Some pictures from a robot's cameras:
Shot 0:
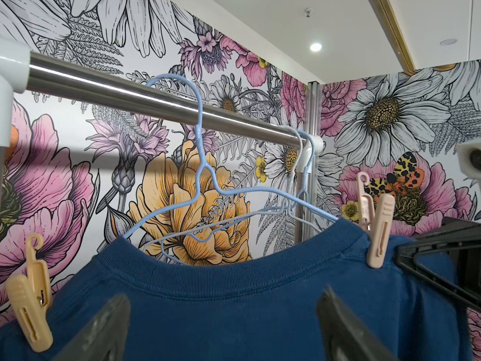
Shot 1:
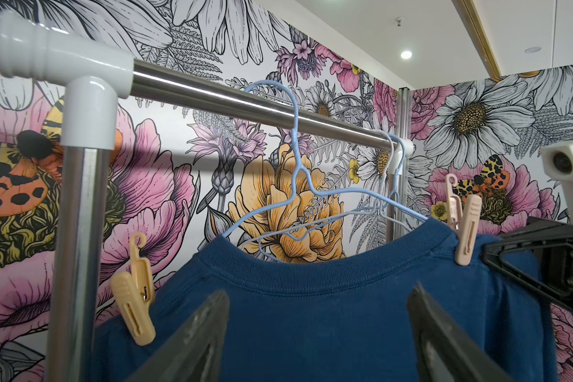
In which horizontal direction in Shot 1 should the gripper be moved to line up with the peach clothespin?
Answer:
Right
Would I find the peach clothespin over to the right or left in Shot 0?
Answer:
Right
